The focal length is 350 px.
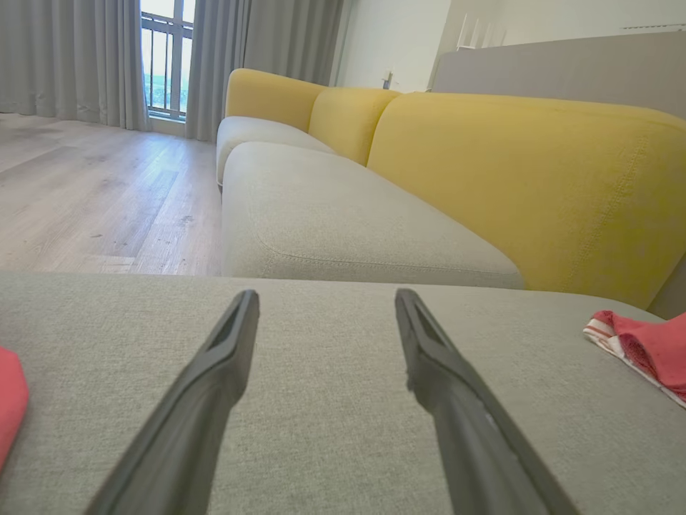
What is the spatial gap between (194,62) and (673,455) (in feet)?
12.05

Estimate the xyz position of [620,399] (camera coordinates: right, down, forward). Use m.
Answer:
(0.226, 0.115, 0.282)

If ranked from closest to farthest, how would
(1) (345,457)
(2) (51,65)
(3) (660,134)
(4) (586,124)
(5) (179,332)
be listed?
1. (1) (345,457)
2. (5) (179,332)
3. (3) (660,134)
4. (4) (586,124)
5. (2) (51,65)

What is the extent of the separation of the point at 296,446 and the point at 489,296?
34.2 cm

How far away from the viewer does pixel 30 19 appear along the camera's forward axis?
2.54 metres

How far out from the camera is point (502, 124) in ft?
2.97

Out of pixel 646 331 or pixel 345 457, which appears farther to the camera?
pixel 646 331

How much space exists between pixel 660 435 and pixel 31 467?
390mm

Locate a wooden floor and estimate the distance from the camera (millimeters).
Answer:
(45, 187), 1424 millimeters

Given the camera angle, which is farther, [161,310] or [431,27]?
[431,27]

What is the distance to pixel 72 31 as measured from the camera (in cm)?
267.1

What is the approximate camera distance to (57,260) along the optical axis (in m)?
0.94

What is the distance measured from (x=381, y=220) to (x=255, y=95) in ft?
7.37

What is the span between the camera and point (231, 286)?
333mm

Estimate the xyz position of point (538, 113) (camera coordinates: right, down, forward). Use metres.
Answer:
(0.448, -0.330, 0.828)

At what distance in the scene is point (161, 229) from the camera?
1.30 m

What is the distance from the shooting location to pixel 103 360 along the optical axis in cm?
20.2

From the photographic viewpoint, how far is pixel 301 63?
3.30 m
